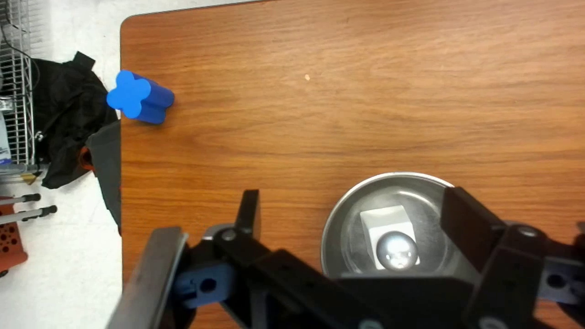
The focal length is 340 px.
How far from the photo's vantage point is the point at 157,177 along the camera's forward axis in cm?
33.2

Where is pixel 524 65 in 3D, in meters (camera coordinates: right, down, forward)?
(0.186, -0.081, 0.271)

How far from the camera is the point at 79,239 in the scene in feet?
3.859

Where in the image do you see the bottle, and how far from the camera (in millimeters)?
[388,228], 254 millimeters

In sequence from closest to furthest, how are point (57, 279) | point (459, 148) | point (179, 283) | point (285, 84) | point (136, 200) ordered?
point (179, 283) < point (459, 148) < point (285, 84) < point (136, 200) < point (57, 279)

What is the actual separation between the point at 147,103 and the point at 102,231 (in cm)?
104.8

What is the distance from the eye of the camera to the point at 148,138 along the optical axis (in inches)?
13.06

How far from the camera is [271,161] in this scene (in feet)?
1.021

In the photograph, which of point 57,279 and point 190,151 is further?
point 57,279

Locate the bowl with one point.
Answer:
(343,222)

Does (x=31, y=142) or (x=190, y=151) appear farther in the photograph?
(x=31, y=142)

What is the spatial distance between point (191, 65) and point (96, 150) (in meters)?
0.894

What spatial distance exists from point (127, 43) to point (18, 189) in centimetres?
123.4

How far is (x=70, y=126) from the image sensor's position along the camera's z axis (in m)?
1.127

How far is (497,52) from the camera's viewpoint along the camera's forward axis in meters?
0.274

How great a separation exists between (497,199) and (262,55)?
9.39 inches

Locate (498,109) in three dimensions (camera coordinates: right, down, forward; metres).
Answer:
(0.168, -0.045, 0.275)

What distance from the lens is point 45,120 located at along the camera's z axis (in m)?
1.181

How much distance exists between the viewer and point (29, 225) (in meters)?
1.218
